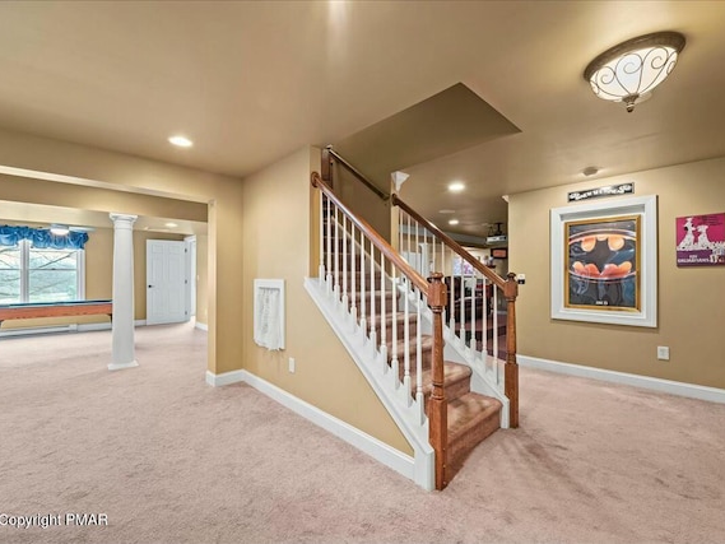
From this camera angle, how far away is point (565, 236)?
4.19m

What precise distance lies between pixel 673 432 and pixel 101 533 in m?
3.80

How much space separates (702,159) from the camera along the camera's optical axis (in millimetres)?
3314

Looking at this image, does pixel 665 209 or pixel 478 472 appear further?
pixel 665 209

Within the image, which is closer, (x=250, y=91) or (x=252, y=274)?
(x=250, y=91)

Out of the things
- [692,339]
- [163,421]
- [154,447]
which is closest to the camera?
[154,447]

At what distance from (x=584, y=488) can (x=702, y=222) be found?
305 cm

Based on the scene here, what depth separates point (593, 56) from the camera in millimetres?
1712

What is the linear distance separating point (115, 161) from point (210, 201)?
36.4 inches

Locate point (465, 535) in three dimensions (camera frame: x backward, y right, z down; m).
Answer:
(-1.52, 0.47, 1.22)

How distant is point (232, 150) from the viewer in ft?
9.47

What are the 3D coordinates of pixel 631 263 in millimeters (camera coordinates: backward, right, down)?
(-3725, 2985, -98)

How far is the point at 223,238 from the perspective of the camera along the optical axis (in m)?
3.60

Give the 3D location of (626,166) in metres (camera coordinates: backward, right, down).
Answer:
(-3.53, 2.77, -1.12)

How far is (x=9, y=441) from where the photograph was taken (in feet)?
7.49

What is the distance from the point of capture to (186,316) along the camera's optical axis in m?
8.45

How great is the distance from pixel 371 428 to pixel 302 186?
6.64 feet

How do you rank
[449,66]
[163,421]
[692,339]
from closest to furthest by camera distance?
[449,66]
[163,421]
[692,339]

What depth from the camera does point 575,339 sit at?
4.11 m

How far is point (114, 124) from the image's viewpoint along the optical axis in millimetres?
2349

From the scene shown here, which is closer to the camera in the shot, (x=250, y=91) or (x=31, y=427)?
(x=250, y=91)

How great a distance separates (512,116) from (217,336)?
3.46m

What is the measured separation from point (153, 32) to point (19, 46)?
712 millimetres
